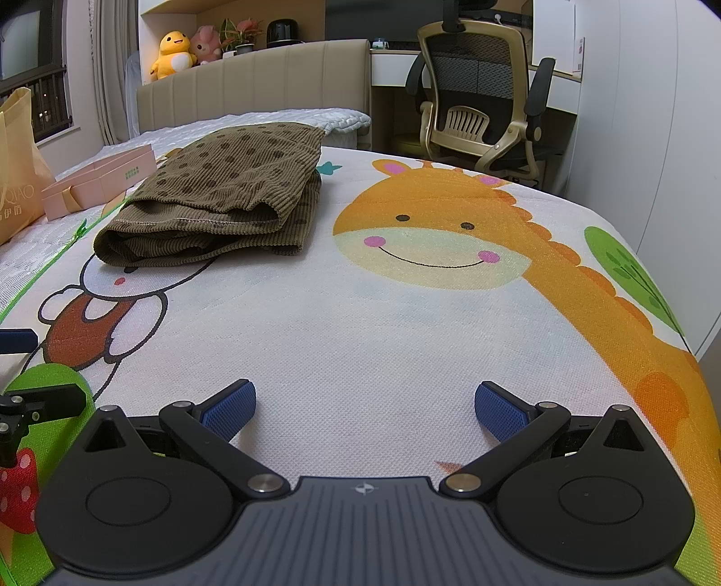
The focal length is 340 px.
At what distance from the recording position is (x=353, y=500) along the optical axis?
54 millimetres

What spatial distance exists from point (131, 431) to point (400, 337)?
14.6 centimetres

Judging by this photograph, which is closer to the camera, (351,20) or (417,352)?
(417,352)

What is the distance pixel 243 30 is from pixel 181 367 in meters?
1.883

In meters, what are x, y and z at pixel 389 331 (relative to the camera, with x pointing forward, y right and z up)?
(0.192, 0.013, -0.013)

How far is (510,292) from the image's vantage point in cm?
21.7

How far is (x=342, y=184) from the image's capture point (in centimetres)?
37.3

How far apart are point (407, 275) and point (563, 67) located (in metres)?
1.524

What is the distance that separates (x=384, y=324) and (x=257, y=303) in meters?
0.084

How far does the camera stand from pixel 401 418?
0.481ft

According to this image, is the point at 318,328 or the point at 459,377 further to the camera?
the point at 318,328

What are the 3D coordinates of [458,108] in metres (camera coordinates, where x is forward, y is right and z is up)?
(1.069, 0.346, 0.742)

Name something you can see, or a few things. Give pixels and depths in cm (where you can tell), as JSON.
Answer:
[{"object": "paper bag", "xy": [18, 171]}, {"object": "office chair", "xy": [482, 108], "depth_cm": 102.7}]

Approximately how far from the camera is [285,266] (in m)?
0.246

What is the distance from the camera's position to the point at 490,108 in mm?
1004

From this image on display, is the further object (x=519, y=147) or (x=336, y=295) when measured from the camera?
(x=519, y=147)

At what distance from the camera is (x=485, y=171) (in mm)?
1033

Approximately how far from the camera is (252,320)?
19.9cm
